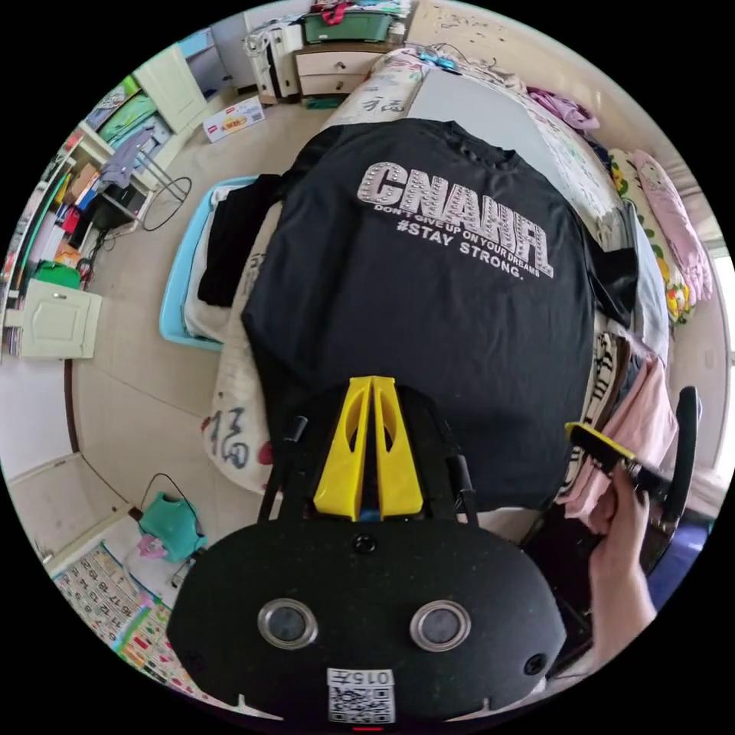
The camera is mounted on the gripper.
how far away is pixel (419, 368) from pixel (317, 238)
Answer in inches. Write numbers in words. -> Nine inches
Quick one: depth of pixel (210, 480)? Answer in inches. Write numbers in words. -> Thirty inches
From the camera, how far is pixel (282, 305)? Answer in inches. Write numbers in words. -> Eleven inches
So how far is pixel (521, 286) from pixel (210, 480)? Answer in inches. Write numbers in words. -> Fifty-one inches
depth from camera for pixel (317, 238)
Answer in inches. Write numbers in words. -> Eleven inches
